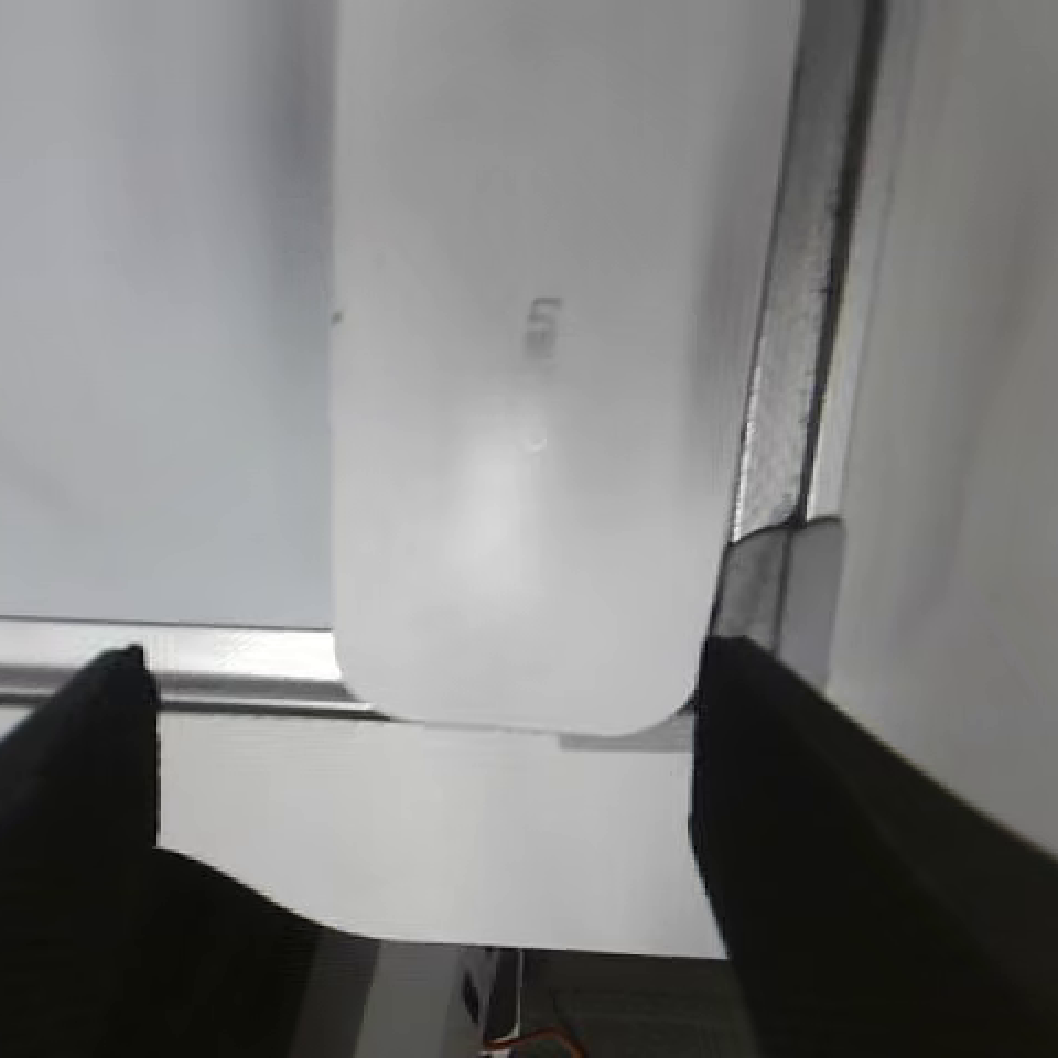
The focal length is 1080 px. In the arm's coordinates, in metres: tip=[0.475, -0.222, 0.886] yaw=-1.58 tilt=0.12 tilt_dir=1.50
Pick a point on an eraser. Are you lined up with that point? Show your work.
Eraser: pixel (534, 373)
Going straight down, the gripper lands at: (455, 513)
Gap right in the picture ≈ 0.012 m
Gap up in the picture ≈ 0.023 m
Picture right, in the arm's axes = (cos(yaw), sin(yaw)) = (cos(-1.58), sin(-1.58)) = (-0.009, -1.000)
Picture up, in the arm's axes = (-sin(yaw), cos(yaw)) = (1.000, -0.009)
Move = gap right × picture right + gap up × picture up = 0.012 × (-0.009, -1.000) + 0.023 × (1.000, -0.009) = (0.023, -0.012) m
Target = tip + move = (0.475, -0.222) + (0.023, -0.012) = (0.498, -0.234) m
Distance to move = √(0.023² + (-0.012)²) = 0.026 m
Lined up (within 0.02 m)? 0.026 ≥ 0.02, so no
